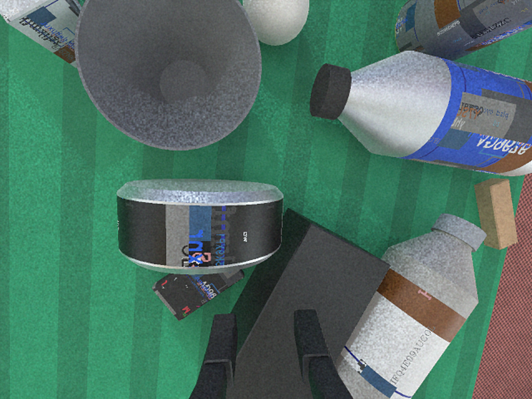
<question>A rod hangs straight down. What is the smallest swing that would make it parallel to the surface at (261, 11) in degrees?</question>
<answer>41°</answer>
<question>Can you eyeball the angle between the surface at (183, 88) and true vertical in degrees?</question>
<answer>90°</answer>
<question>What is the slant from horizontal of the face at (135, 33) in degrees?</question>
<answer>58°</answer>
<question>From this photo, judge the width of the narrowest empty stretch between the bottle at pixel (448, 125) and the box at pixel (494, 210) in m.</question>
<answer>0.014 m</answer>
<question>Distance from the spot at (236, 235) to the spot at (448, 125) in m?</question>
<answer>0.131 m</answer>
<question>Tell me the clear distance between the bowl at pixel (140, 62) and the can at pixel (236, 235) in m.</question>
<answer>0.017 m</answer>
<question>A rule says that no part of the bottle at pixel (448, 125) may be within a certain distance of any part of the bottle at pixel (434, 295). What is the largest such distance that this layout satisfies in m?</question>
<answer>0.033 m</answer>
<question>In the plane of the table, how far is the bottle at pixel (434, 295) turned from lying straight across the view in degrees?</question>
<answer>55°</answer>
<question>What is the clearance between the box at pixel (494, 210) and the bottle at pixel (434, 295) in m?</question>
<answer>0.040 m</answer>
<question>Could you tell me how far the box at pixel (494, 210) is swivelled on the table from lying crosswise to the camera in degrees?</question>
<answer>71°</answer>
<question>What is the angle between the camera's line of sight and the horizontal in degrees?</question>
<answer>77°</answer>
